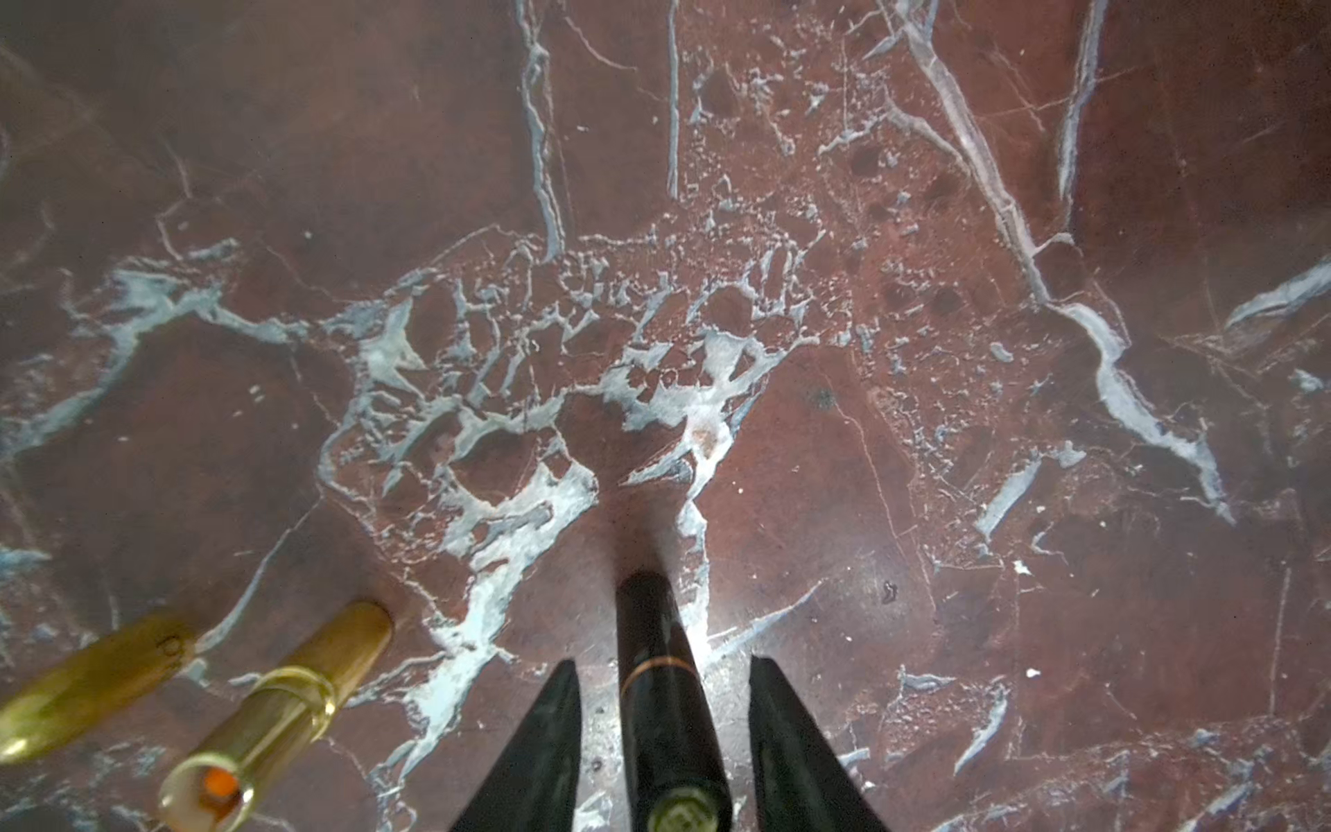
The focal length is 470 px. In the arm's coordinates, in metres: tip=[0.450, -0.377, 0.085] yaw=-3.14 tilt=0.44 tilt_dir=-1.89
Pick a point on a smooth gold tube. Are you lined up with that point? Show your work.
Smooth gold tube: pixel (219, 781)
Where the gripper would land: (638, 568)
Offset right in the image ≈ -0.090 m
Offset up in the image ≈ -0.019 m
Image right, in the arm's axes = (cos(yaw), sin(yaw)) = (cos(-3.14), sin(-3.14)) = (-1.000, -0.002)
Image up, in the arm's axes = (-sin(yaw), cos(yaw)) = (0.002, -1.000)
Move = offset right · image right + offset up · image up = -0.090 · (-1.000, -0.002) + (-0.019) · (0.002, -1.000) = (0.090, 0.019) m
New position = tip + move = (0.450, -0.377) + (0.090, 0.019) = (0.540, -0.358) m
Distance to move = √(0.090² + 0.019²) = 0.092 m
Lined up (within 0.02 m)? 0.092 ≥ 0.02, so no
